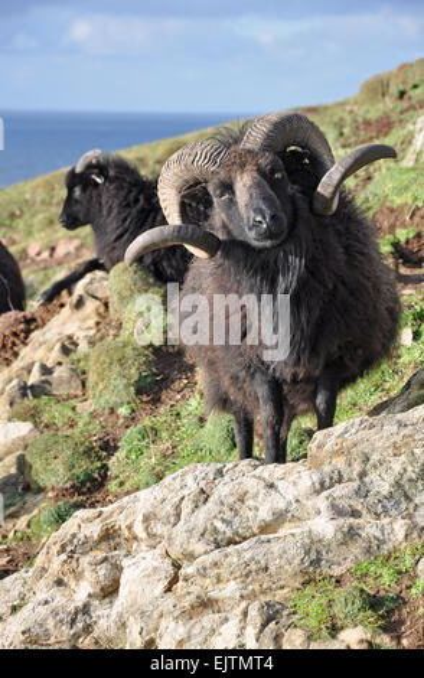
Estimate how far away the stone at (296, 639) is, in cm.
437.9
